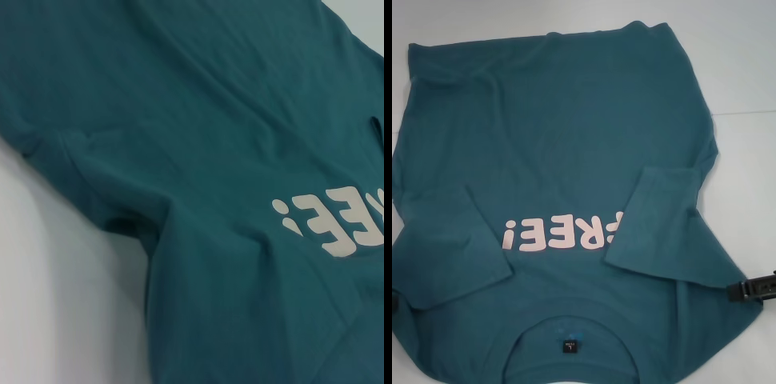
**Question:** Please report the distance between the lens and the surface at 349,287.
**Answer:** 0.294 metres

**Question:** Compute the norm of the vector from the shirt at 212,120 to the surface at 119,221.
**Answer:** 0.143 metres

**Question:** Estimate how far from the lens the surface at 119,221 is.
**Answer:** 0.260 metres

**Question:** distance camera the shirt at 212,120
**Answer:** 0.371 metres

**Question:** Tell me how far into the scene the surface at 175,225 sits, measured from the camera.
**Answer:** 0.232 metres

